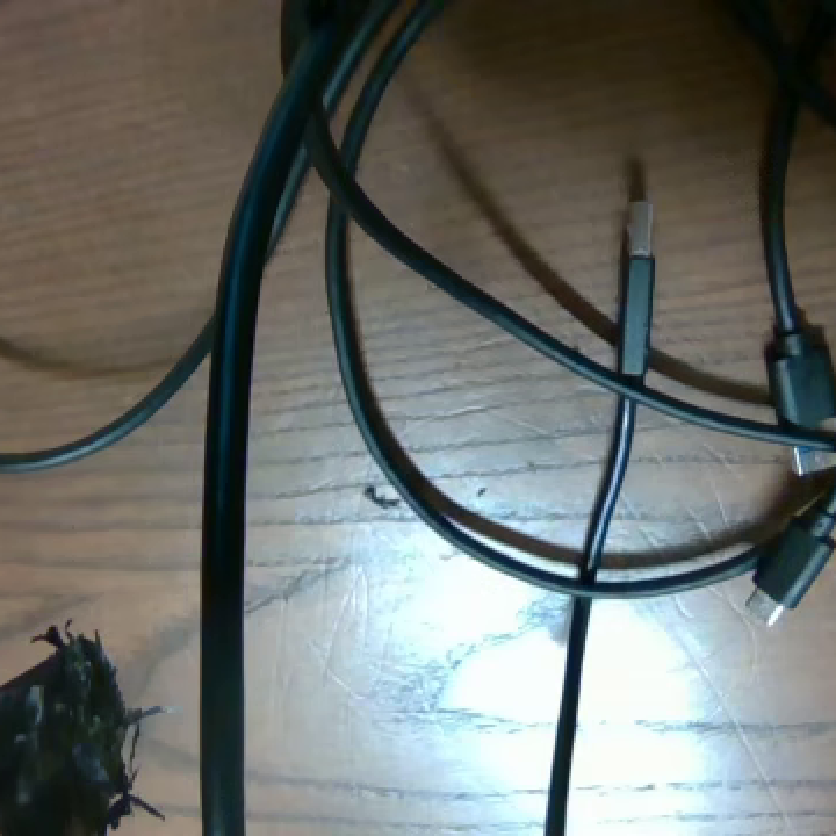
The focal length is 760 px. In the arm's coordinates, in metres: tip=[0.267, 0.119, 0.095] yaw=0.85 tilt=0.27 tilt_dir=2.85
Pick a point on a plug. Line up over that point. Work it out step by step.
Plug: at (802, 549)
Going straight down, the gripper lands at: (522, 472)
Gap right in the image ≈ 0.068 m
Gap up in the image ≈ -0.014 m
Image right, in the arm's axes = (cos(yaw), sin(yaw)) = (cos(0.85), sin(0.85)) = (0.660, 0.751)
Image up, in the arm's axes = (-sin(yaw), cos(yaw)) = (-0.751, 0.660)
Move = gap right × image right + gap up × image up = 0.068 × (0.660, 0.751) + (-0.014) × (-0.751, 0.660) = (0.055, 0.042) m
Target = tip + move = (0.267, 0.119) + (0.055, 0.042) = (0.322, 0.161) m
Length of the move = √(0.055² + 0.042²) = 0.069 m
Lined up before the move (within 0.02 m)? 0.069 ≥ 0.02, so no
